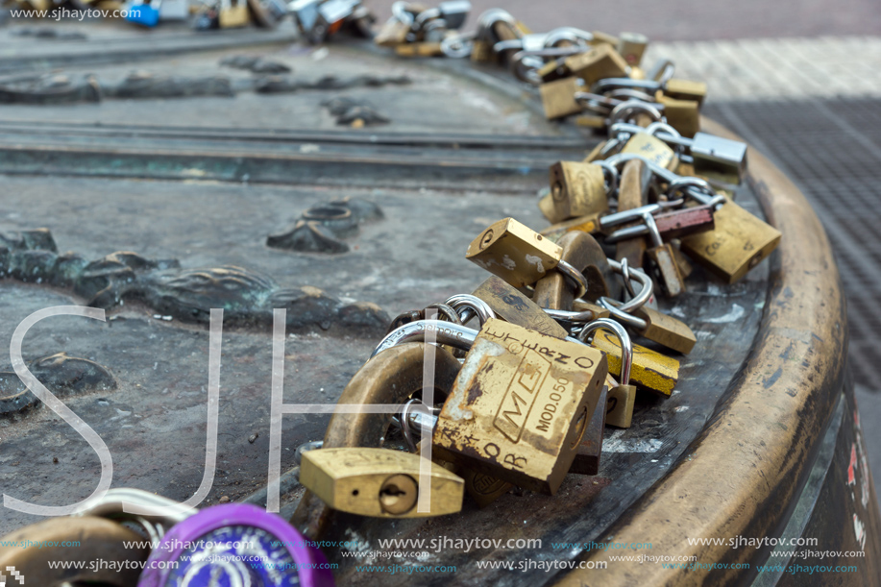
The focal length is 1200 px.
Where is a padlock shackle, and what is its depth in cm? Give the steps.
Location: (425, 327)
Endpoints: (377, 345), (477, 331)
Size in pixels = √((477 − 377)² + (345 − 331)²) = 101 px
Actual size ≈ 3.3 cm
Distance = focal length × actual size / size in pixels = 1200 × 3.3 / 101 = 39.2 cm
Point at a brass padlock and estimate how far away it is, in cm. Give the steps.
Location: (521, 406)
Endpoints: (469, 466), (576, 343)
Size in pixels = √((576 − 469)² + (466 − 343)²) = 163 px
Actual size ≈ 4.9 cm
Distance = focal length × actual size / size in pixels = 1200 × 4.9 / 163 = 36.1 cm
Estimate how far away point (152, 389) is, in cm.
46.3
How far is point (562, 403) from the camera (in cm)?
36.1
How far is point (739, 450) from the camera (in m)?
0.395
